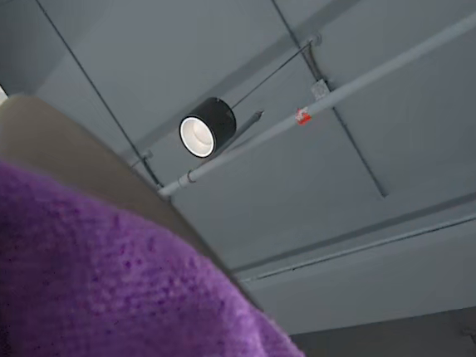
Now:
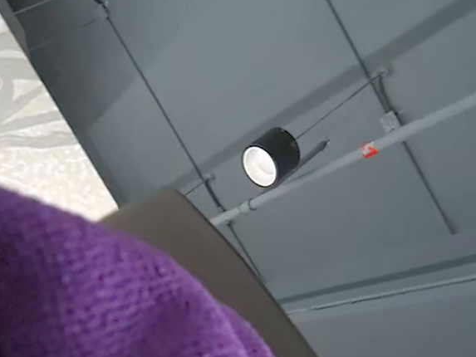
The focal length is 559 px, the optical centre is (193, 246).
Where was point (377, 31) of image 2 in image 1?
[305, 0]
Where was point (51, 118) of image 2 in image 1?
out of view
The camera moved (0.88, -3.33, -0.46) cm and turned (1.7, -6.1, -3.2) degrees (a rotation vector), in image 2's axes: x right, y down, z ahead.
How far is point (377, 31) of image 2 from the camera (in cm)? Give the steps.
Match in image 1: (305, 0)
Lens distortion: small, but non-square pixels can throw off triangulation
Depth by eye ≈ 249.2 cm
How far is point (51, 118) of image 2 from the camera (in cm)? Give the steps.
Match in image 1: out of view, so can't triangulate
Depth by eye ≈ 78.9 cm
